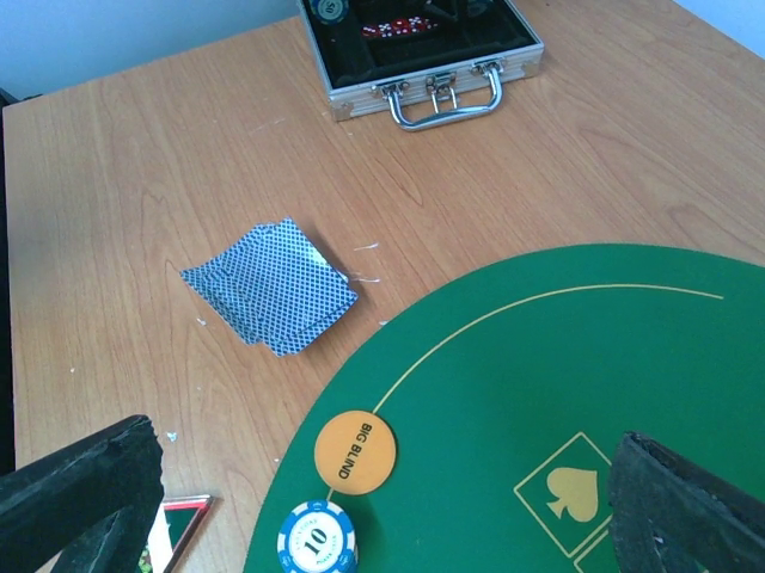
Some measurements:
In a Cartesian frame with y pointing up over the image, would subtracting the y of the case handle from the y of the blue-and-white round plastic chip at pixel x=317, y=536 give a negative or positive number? negative
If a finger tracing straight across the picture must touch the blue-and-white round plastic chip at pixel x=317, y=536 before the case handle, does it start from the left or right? left
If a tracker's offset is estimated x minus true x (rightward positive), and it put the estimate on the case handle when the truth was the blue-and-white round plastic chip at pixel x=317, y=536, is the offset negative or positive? positive
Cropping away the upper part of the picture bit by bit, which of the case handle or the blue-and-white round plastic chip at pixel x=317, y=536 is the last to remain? the blue-and-white round plastic chip
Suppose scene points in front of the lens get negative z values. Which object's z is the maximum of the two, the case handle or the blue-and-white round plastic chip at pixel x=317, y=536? the blue-and-white round plastic chip
